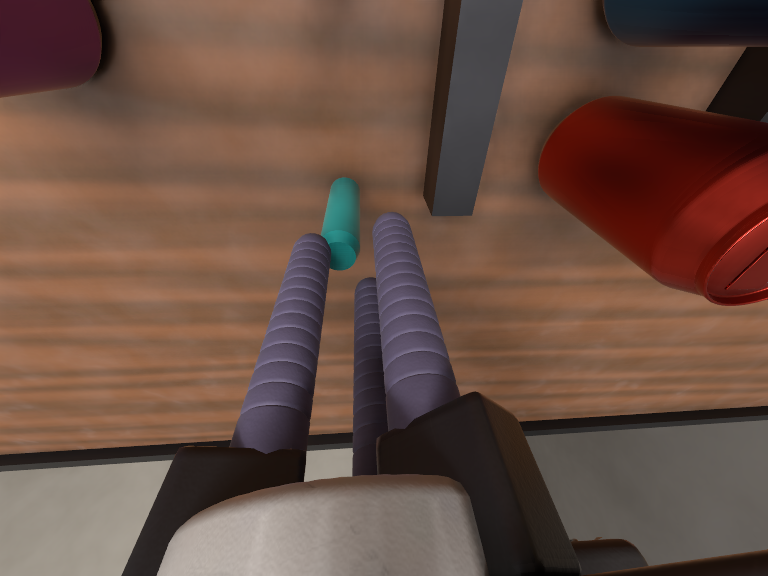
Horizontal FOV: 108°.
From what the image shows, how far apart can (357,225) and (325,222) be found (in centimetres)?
1.6

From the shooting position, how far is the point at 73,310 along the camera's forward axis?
23.9 cm

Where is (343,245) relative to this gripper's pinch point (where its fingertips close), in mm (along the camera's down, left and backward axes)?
(-1, 6, 12)

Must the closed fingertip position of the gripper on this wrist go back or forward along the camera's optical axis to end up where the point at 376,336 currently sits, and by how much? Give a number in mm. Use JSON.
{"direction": "back", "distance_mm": 25}

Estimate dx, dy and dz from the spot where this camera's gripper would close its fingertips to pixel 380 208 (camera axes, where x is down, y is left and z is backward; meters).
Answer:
(-0.038, -0.010, -0.059)

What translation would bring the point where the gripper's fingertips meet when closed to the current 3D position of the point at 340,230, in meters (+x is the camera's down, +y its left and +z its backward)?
(-0.008, 0.007, 0.009)

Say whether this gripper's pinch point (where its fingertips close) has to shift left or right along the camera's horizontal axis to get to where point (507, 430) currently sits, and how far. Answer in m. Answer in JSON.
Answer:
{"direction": "right", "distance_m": 0.034}

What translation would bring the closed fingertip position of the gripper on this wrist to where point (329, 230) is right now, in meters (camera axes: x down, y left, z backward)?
(-0.008, 0.013, 0.008)

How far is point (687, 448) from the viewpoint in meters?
0.93

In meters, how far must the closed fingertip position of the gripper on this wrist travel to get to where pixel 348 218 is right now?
0.02

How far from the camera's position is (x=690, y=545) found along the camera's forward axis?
36.51 inches

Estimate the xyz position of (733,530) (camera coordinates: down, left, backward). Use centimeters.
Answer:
(70.1, -101.1, -81.5)

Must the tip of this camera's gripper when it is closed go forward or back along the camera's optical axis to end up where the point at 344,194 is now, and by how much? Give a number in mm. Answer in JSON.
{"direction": "forward", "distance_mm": 23}

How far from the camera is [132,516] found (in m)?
2.03

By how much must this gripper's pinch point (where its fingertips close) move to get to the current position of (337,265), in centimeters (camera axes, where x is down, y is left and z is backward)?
(0.8, 0.9, 0.6)

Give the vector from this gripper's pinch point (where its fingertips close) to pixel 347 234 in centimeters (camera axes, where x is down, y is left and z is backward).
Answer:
(-0.6, 0.4, 0.9)

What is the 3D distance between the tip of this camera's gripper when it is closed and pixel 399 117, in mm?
87

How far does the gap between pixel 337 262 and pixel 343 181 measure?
0.234 ft

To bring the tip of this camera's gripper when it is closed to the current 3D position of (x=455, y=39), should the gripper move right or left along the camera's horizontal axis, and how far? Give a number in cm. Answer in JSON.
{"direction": "right", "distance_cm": 4.3}
